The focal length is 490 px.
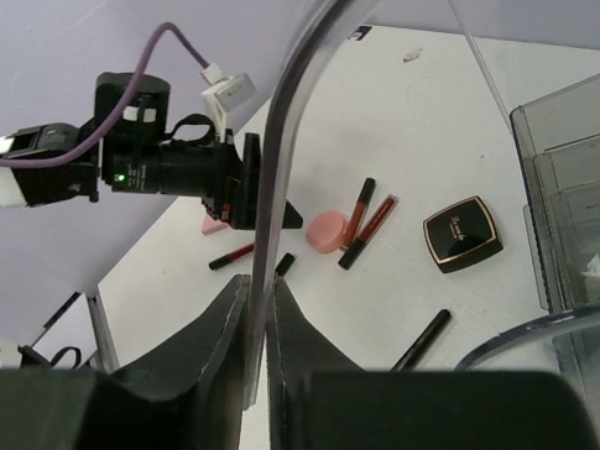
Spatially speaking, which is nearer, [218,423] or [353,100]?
[218,423]

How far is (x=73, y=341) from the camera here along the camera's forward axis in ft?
2.789

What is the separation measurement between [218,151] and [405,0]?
0.442m

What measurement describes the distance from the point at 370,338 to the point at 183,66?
62.2cm

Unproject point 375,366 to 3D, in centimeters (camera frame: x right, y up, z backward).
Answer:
(7.3, -13.8, -47.2)

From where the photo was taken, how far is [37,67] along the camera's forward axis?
764mm

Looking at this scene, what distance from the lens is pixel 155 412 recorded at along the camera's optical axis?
0.044 metres

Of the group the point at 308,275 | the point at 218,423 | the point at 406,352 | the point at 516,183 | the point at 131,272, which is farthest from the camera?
the point at 131,272

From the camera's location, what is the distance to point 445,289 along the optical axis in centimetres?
47.5

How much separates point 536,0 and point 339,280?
1.259 feet

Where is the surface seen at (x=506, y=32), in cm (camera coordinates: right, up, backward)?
(26.4, 24.6, -62.9)

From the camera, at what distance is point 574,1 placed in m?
0.516

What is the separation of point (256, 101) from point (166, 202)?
26.9 cm

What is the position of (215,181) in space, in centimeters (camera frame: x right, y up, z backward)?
(-8.5, 4.4, -48.8)

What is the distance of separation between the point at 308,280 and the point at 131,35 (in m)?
0.537

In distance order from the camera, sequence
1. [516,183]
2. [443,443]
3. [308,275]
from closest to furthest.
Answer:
[443,443], [516,183], [308,275]

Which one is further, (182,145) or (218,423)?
(182,145)

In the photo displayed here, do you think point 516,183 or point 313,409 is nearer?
point 313,409

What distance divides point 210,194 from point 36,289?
1.972 ft

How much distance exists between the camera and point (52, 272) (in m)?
0.909

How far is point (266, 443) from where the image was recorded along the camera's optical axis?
1.618ft

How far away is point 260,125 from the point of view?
0.901 meters

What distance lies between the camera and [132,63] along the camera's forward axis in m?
0.831
